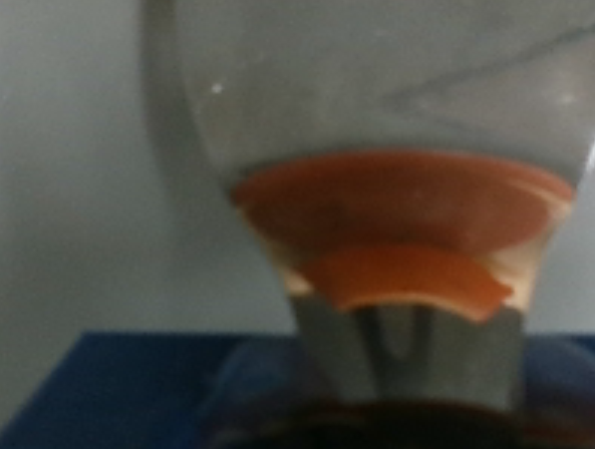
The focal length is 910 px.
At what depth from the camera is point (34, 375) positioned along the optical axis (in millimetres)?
110

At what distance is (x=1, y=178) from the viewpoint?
11.3 centimetres

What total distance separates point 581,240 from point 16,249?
0.069m

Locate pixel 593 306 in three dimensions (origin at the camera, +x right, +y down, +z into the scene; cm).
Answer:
(3.6, 1.0, 11.2)

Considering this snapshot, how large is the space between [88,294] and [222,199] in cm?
2.0

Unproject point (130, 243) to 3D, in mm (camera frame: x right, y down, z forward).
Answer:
(-20, 2, 111)

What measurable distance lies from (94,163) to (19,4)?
2.2 cm

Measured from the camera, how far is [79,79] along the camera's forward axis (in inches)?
4.50

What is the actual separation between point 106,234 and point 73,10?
2.9 centimetres

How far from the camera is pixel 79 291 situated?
11.1 centimetres

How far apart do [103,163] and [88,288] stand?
15 millimetres

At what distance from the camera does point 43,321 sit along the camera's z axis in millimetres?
110

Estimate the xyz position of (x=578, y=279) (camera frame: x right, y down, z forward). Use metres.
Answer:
(0.035, 0.007, 0.112)

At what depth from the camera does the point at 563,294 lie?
112 mm

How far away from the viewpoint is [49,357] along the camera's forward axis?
0.361 feet

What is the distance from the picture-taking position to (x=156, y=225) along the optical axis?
0.364 ft

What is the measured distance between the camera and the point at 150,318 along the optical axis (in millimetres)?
110
